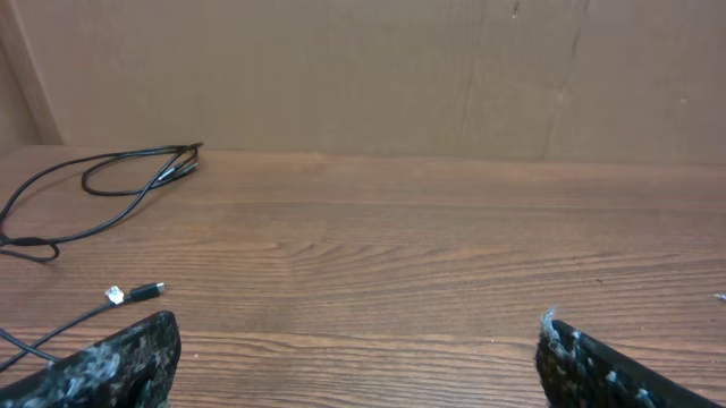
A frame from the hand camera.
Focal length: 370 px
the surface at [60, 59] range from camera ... 56.4 centimetres
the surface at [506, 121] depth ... 59.8 centimetres
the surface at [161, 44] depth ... 54.8 centimetres
